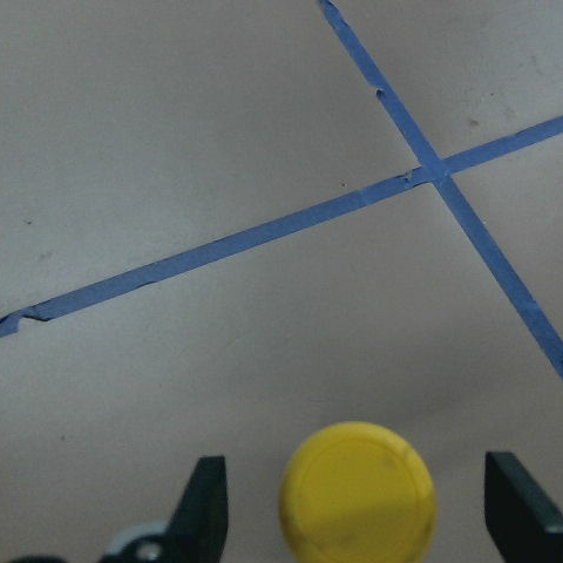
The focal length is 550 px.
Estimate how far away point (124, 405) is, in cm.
22.1
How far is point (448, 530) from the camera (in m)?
0.198
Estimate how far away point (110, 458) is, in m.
0.212
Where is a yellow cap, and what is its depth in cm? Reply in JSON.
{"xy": [355, 495], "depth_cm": 13.2}
